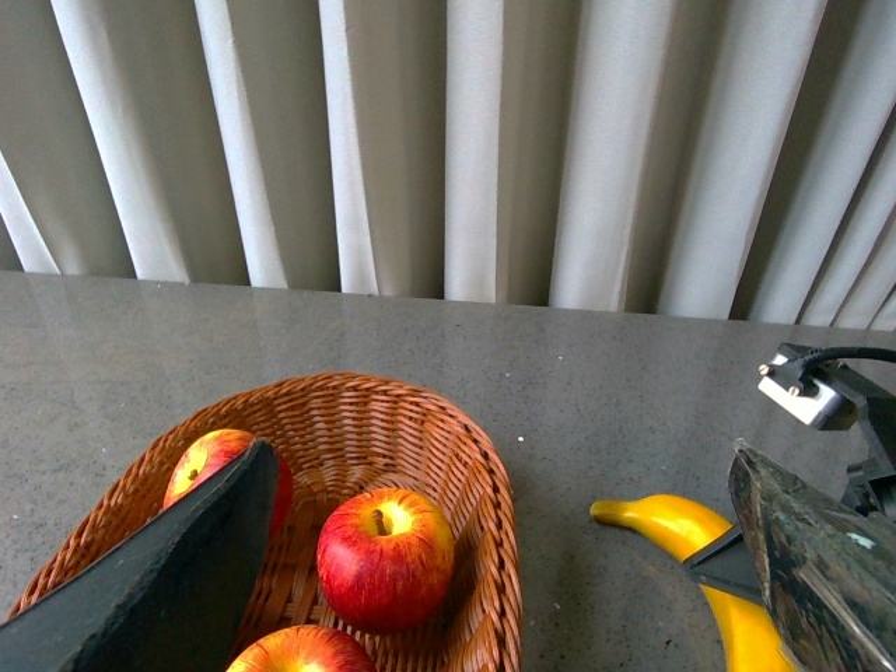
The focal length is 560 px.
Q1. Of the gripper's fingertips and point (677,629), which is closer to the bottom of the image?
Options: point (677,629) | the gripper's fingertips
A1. point (677,629)

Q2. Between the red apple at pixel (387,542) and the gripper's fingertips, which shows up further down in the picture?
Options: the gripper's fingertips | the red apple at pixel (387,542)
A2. the red apple at pixel (387,542)

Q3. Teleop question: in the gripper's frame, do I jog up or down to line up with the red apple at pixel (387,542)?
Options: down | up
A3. down

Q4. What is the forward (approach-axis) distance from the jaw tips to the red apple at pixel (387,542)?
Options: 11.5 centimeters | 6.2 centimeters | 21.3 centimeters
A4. 11.5 centimeters

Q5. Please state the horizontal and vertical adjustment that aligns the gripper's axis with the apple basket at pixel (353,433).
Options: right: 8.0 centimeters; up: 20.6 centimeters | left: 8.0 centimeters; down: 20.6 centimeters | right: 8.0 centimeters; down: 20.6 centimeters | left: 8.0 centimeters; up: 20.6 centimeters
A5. left: 8.0 centimeters; down: 20.6 centimeters

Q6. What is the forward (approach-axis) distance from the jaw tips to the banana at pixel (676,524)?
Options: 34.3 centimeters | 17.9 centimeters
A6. 17.9 centimeters

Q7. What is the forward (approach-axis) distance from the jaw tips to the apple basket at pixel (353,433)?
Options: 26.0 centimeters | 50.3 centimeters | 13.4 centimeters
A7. 26.0 centimeters

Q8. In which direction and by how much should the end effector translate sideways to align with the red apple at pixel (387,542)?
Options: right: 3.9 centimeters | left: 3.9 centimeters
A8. left: 3.9 centimeters

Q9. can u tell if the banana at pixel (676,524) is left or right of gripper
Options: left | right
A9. right

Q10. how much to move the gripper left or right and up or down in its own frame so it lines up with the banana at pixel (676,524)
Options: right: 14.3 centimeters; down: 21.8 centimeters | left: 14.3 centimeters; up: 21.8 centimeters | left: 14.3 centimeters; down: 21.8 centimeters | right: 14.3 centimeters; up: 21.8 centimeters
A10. right: 14.3 centimeters; down: 21.8 centimeters

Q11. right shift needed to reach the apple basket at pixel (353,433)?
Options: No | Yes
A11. No

